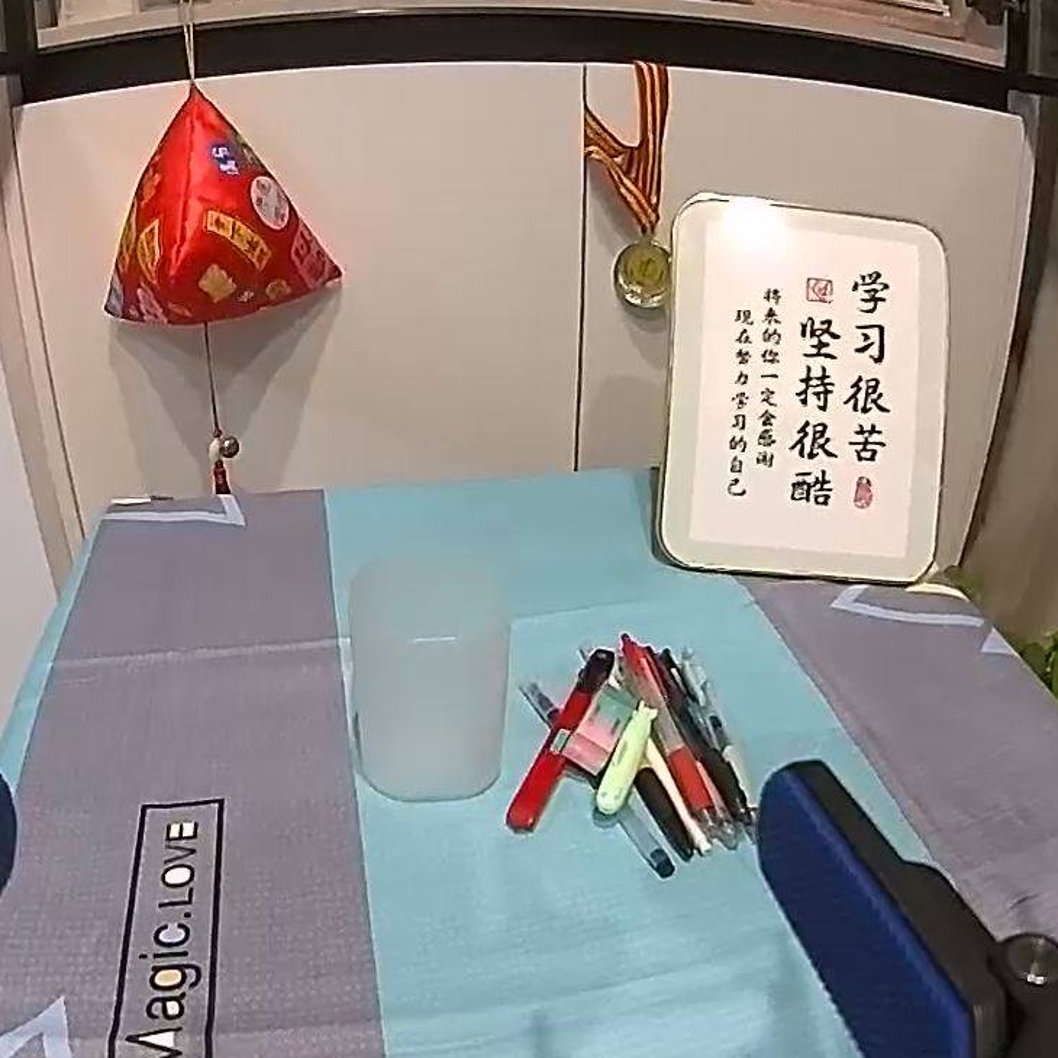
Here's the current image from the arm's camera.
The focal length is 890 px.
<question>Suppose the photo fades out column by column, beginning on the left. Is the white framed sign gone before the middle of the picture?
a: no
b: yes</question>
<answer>a</answer>
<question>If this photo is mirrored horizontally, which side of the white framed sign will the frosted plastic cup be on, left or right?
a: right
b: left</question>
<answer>a</answer>
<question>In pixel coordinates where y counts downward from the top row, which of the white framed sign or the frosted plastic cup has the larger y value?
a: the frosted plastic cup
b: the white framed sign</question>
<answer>a</answer>
